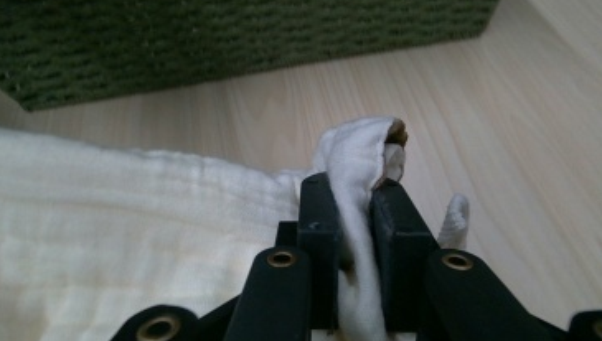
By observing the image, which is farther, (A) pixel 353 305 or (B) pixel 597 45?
(B) pixel 597 45

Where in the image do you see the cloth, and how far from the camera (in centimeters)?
[360,155], 9.2 centimeters

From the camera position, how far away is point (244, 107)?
10.67 inches

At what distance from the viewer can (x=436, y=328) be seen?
63 millimetres

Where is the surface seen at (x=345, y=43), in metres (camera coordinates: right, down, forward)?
(0.036, -0.101, 0.286)

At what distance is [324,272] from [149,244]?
4.16 inches

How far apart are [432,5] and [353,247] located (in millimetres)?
259

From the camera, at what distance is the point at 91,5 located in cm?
22.2

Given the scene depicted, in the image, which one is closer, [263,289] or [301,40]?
[263,289]

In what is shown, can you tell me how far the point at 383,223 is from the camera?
0.077m

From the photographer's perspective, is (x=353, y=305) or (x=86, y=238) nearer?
(x=353, y=305)

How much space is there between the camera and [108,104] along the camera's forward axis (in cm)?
28.1

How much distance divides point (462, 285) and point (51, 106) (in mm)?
317

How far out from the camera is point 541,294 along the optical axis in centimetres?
19.3

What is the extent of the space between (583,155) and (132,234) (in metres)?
0.278

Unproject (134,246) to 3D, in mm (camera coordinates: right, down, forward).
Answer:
(-71, 32, 154)

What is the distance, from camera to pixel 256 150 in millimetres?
251

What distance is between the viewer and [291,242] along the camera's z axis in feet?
0.262
